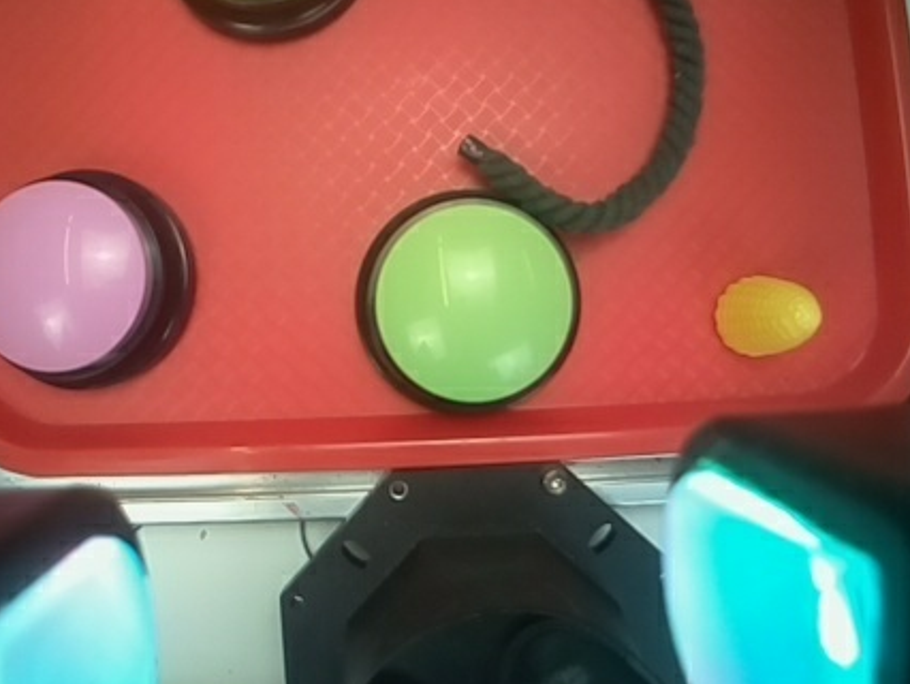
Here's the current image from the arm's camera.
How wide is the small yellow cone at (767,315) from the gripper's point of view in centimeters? 3.9
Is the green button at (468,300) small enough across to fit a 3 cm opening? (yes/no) no
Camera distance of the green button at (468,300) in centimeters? 25.1
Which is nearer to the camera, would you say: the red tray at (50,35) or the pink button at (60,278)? pink button
